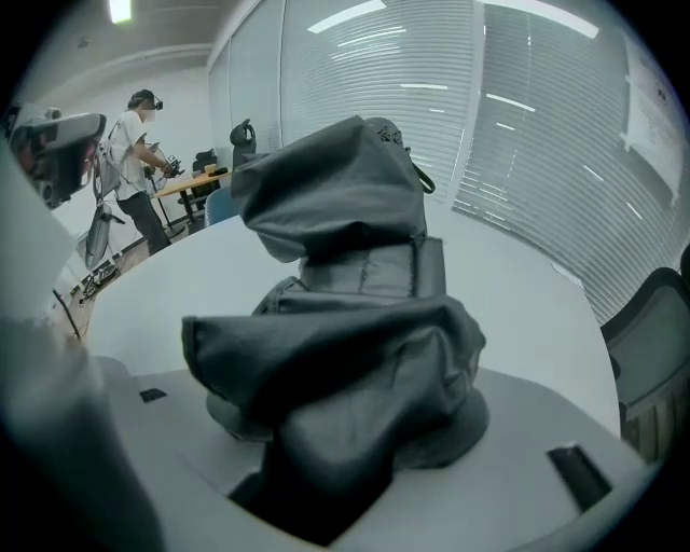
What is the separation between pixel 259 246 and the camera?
295mm

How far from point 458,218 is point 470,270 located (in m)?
0.27

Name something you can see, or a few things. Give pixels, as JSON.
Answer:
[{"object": "crumpled black fabric", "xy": [345, 314]}, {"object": "person", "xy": [138, 163]}]

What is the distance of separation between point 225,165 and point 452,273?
2847 millimetres

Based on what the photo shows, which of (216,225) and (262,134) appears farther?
(262,134)

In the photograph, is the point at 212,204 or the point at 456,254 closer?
the point at 456,254

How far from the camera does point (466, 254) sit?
29.7cm

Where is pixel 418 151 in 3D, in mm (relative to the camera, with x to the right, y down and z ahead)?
(252, -430, 457)

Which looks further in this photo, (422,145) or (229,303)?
(422,145)

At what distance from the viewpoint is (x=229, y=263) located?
256mm

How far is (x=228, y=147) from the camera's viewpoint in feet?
4.68

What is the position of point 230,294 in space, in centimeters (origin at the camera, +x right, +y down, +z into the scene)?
(-16.9, 2.9, 20.7)

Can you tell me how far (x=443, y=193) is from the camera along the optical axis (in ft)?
1.57

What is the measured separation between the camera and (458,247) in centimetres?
31.6

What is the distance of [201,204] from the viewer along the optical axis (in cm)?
141.5

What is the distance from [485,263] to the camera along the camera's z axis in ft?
0.91

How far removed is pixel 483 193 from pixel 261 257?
2.086 ft

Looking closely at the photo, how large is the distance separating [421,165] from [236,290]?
64.9 cm
